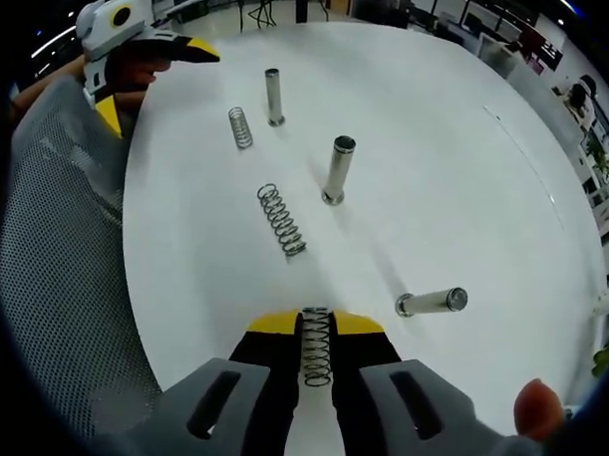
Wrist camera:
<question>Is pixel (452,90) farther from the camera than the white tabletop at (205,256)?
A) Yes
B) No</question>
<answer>A) Yes</answer>
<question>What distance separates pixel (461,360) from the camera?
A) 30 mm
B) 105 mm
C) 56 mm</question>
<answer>B) 105 mm</answer>
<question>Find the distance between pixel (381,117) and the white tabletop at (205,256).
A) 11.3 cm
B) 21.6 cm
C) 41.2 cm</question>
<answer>B) 21.6 cm</answer>
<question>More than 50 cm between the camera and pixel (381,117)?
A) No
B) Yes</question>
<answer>A) No</answer>
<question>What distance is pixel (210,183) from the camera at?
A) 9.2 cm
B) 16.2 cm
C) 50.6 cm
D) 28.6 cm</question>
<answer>B) 16.2 cm</answer>
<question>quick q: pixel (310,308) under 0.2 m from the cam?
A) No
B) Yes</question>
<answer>B) Yes</answer>
